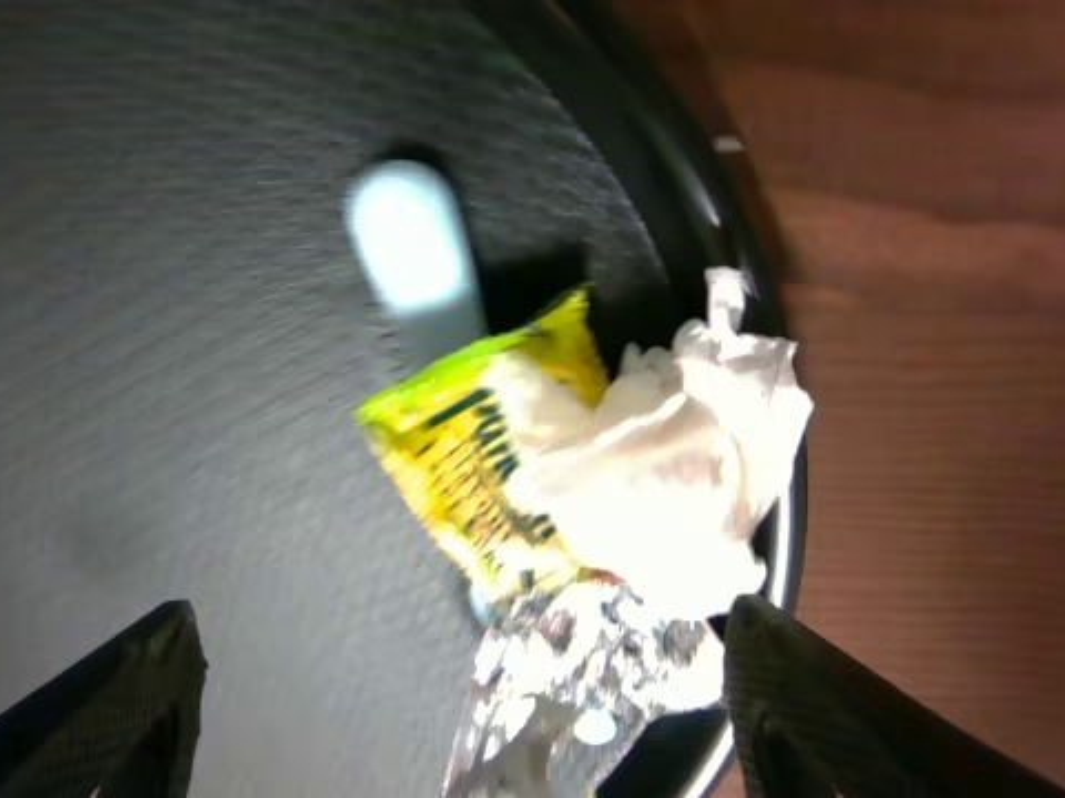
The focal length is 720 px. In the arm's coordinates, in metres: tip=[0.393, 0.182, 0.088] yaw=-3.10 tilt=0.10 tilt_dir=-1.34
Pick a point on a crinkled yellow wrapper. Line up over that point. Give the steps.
Crinkled yellow wrapper: pixel (433, 420)
Where the gripper would land: (470, 457)
Error right in the picture ≈ -0.009 m
Error up in the picture ≈ 0.009 m
Picture right, in the arm's axes = (cos(yaw), sin(yaw)) = (cos(-3.10), sin(-3.10)) = (-0.999, -0.042)
Picture up, in the arm's axes = (-sin(yaw), cos(yaw)) = (0.042, -0.999)
Move = error right × picture right + error up × picture up = -0.009 × (-0.999, -0.042) + 0.009 × (0.042, -0.999) = (0.009, -0.009) m
New position = tip + move = (0.393, 0.182) + (0.009, -0.009) = (0.402, 0.173) m
Distance to move = √(0.009² + (-0.009)²) = 0.013 m
Already lined up (within 0.02 m)? 0.013 < 0.02, so yes
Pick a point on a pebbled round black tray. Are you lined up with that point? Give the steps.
Pebbled round black tray: pixel (78, 353)
Where the gripper would land: (470, 457)
Error right in the picture ≈ -0.097 m
Error up in the picture ≈ 0.016 m
Picture right, in the arm's axes = (cos(yaw), sin(yaw)) = (cos(-3.10), sin(-3.10)) = (-0.999, -0.042)
Picture up, in the arm's axes = (-sin(yaw), cos(yaw)) = (0.042, -0.999)
Move = error right × picture right + error up × picture up = -0.097 × (-0.999, -0.042) + 0.016 × (0.042, -0.999) = (0.098, -0.012) m
New position = tip + move = (0.393, 0.182) + (0.098, -0.012) = (0.491, 0.170) m
Distance to move = √(0.098² + (-0.012)²) = 0.099 m
Lined up (within 0.02 m)? 0.099 ≥ 0.02, so no
